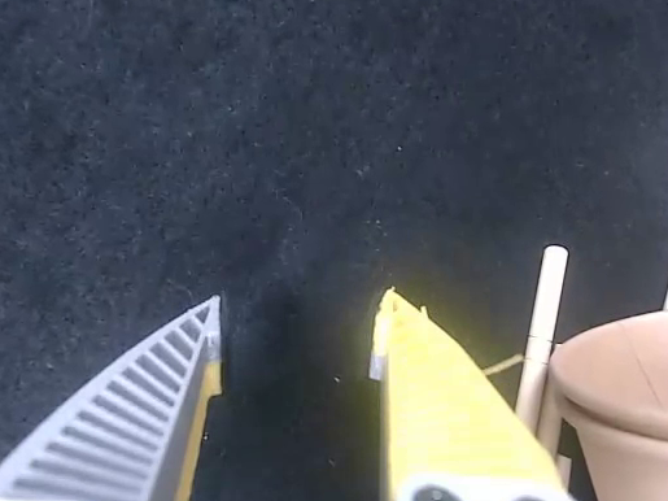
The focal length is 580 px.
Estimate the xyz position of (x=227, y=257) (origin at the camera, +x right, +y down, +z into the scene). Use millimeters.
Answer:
(-28, 2, 154)

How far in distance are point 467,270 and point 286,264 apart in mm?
50

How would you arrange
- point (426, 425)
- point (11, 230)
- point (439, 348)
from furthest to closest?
point (11, 230) > point (439, 348) > point (426, 425)

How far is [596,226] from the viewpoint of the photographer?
0.170 meters

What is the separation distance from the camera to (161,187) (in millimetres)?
153

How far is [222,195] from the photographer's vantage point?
0.508 ft

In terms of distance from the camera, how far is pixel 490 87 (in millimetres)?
169

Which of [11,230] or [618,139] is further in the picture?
[618,139]

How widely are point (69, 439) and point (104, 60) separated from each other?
103 millimetres

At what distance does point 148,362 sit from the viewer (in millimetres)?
112

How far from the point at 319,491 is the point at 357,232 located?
0.068 m

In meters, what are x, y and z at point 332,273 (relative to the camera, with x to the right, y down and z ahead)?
(0.000, 0.006, 0.158)

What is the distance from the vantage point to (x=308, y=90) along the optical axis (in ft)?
0.527

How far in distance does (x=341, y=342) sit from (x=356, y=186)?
0.042 m

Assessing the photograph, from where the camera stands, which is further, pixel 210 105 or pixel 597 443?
pixel 210 105

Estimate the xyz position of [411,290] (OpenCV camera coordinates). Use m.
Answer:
(0.021, 0.011, 0.161)

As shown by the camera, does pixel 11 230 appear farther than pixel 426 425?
Yes

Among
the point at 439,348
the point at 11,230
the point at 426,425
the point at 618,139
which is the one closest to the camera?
the point at 426,425

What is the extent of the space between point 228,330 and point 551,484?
0.090 meters

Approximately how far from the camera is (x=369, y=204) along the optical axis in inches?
6.33

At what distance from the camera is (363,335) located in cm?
15.8

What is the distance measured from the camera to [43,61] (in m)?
0.150

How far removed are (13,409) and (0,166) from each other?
6.2 centimetres
